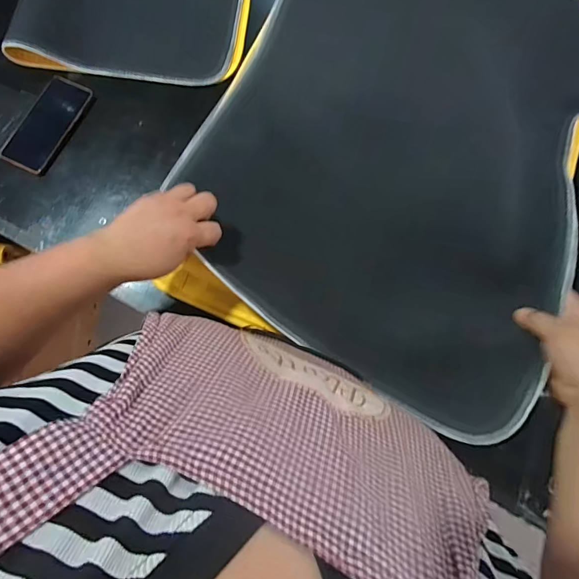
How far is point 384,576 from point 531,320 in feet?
1.216

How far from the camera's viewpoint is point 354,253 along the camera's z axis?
0.578 meters

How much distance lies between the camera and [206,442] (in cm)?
22.7

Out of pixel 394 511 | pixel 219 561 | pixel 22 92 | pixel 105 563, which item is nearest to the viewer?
pixel 105 563

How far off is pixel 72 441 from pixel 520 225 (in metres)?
0.524

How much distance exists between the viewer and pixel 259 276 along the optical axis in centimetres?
56.3

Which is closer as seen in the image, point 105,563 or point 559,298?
point 105,563

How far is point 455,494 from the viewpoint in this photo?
11.44 inches

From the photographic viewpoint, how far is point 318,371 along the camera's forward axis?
0.358 m

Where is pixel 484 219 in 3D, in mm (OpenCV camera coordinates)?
(240, -93, 520)

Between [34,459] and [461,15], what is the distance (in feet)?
2.008

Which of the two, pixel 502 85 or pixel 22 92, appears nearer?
pixel 502 85

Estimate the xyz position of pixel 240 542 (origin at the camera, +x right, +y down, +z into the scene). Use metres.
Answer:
(-0.025, 0.115, 0.199)

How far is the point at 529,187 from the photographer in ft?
1.739

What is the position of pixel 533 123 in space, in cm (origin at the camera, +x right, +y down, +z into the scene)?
(31.1, -22.0, 52.4)

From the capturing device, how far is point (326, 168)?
56.2 cm

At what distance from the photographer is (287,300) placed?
1.867 ft

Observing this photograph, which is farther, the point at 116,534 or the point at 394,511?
the point at 394,511

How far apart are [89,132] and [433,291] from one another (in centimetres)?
57.2

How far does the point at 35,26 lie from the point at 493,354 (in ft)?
2.702

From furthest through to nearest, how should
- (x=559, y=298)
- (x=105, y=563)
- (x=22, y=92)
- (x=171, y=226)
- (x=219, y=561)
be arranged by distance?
(x=22, y=92) > (x=559, y=298) > (x=171, y=226) > (x=219, y=561) > (x=105, y=563)

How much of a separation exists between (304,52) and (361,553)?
0.530 m

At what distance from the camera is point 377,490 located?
10.27 inches
